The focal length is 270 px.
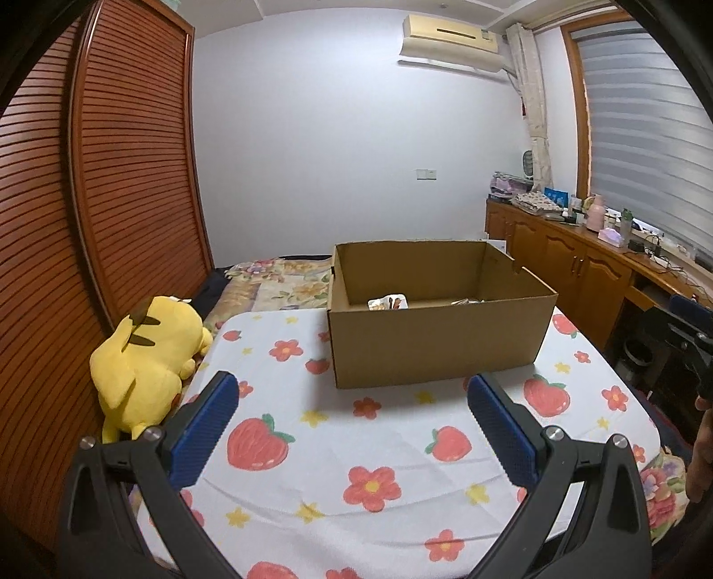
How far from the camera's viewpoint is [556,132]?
141.6 centimetres

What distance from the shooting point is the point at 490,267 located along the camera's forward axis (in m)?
0.48

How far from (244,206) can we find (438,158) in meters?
1.63

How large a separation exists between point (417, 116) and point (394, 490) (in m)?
2.30

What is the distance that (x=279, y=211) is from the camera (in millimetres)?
2076

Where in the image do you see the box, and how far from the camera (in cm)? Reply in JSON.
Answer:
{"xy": [437, 339], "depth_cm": 30.7}

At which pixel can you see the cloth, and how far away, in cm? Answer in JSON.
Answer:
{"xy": [339, 450], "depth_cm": 26.3}

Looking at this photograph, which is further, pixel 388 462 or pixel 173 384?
pixel 173 384

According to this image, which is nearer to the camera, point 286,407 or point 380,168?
point 286,407

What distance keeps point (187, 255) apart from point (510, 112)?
269.3cm

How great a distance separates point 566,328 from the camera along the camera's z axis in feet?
1.36

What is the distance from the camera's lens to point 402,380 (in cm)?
34.1

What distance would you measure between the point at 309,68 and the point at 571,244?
2.19 meters

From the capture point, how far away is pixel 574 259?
122.1 centimetres

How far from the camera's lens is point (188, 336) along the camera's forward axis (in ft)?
1.98

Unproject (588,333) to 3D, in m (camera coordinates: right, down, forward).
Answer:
(1.353, 0.219, 1.139)

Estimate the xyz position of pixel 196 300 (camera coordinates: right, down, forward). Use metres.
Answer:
(-0.642, 0.020, 0.985)

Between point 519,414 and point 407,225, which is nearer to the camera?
point 519,414

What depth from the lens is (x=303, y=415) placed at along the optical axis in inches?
12.09

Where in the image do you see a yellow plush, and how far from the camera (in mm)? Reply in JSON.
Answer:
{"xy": [147, 356], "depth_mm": 508}
